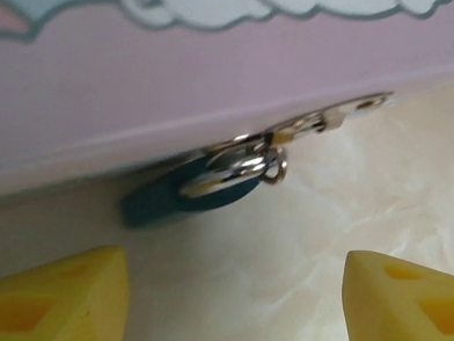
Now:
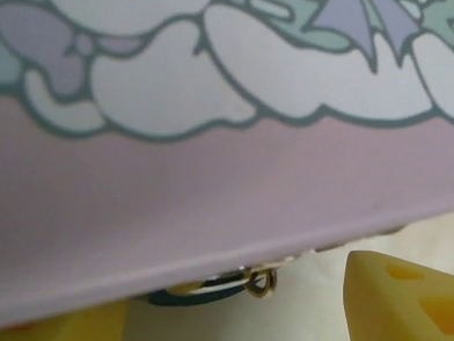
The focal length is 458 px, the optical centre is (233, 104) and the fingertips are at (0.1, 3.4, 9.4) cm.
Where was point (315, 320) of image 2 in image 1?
[298, 223]
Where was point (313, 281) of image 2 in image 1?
[296, 190]
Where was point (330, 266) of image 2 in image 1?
[311, 177]
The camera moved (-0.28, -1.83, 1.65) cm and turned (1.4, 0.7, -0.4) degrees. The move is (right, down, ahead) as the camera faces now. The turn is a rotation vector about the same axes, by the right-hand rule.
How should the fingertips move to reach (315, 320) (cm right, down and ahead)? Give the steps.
Match in image 1: (298, 223)
Lens distortion: small
With the camera's turn undone = (298, 223) rotated by (-1.4, -0.7, 0.4) degrees = (292, 235)
Disparity in y = 235 − 320 = -85 px
Pixels from centre = 235 − 104 = 131 px
Depth = (focal length × move down − pixels from centre × move ahead) / disparity = (458 × (-1.83) − 131 × 1.65) / (-85) = (-838.14 − 216.15) / (-85) = -1054.29 / (-85) = 12.4 cm
Right of the camera = (x − centre x) × depth / focal length = (315 − 233) × 12.4 / 458 = 2.2 cm
Down from the camera = (y − centre y) × depth / focal length = (320 − 104) × 12.4 / 458 = 5.8 cm
From the fingertips = (right, down, depth) − fingertips = (2.2, 5.8, 12.4) − (0.1, 3.4, 9.4) = (2.1, 2.4, 3.0) cm
If I closed now, would that point be between the fingertips? no
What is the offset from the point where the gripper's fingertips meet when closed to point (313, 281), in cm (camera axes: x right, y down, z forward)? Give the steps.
Match in image 1: (296, 190)
Lens distortion: small
With the camera's turn undone = (296, 190) rotated by (-1.4, -0.7, 0.4) degrees = (290, 202)
Disparity in y = 202 − 281 = -79 px
Pixels from centre = 202 − 104 = 98 px
Depth = (focal length × move down − pixels from centre × move ahead) / disparity = (458 × (-1.83) − 98 × 1.65) / (-79) = (-838.14 − 161.7) / (-79) = -999.84 / (-79) = 12.7 cm
Right of the camera = (x − centre x) × depth / focal length = (313 − 233) × 12.7 / 458 = 2.2 cm
Down from the camera = (y − centre y) × depth / focal length = (281 − 104) × 12.7 / 458 = 4.9 cm
From the fingertips = (right, down, depth) − fingertips = (2.2, 4.9, 12.7) − (0.1, 3.4, 9.4) = (2.1, 1.5, 3.3) cm
If I closed now, would that point be between the fingertips? no
